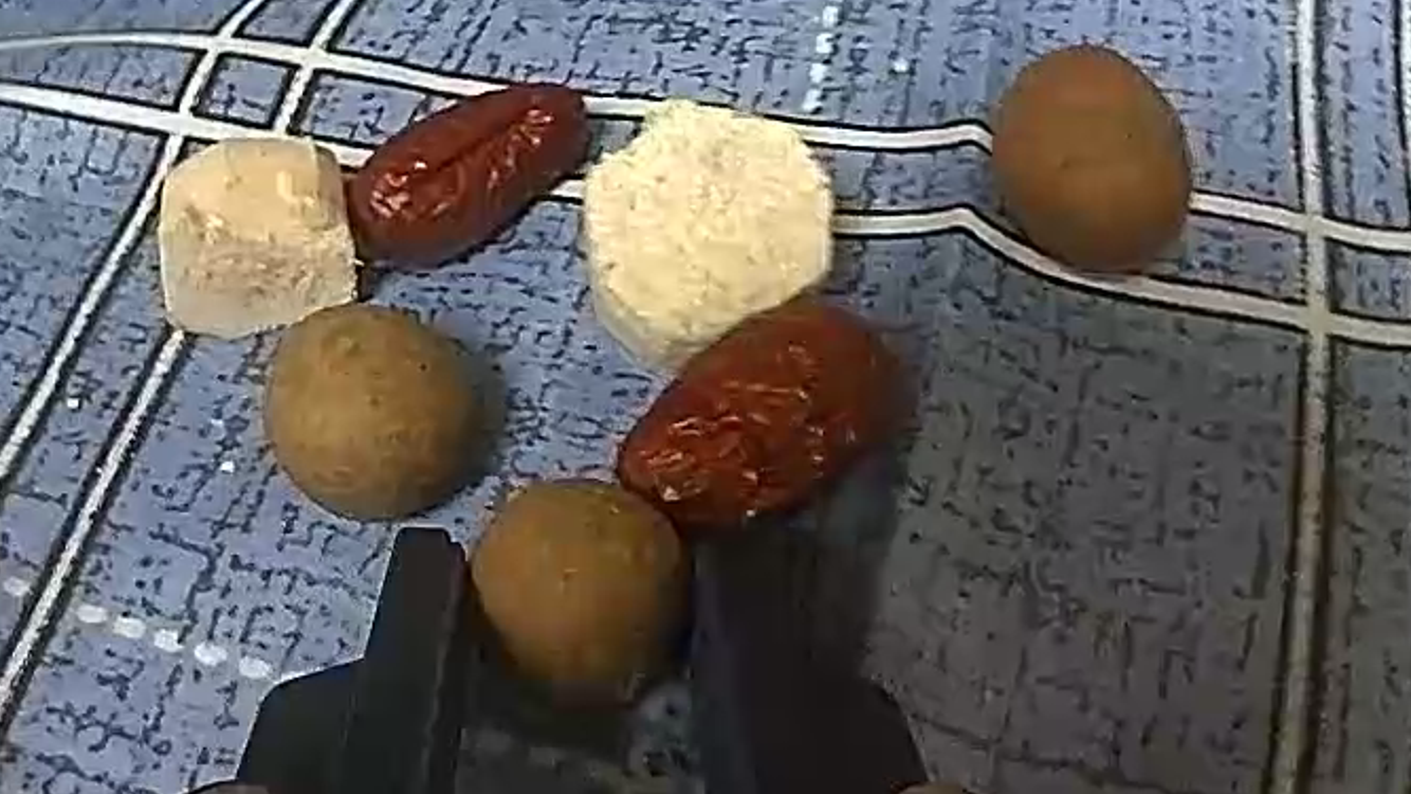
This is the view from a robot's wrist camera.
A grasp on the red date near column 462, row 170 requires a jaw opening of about 1.7 cm.
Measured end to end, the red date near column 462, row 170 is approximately 3.3 cm.
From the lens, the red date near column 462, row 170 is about 15.8 cm away.
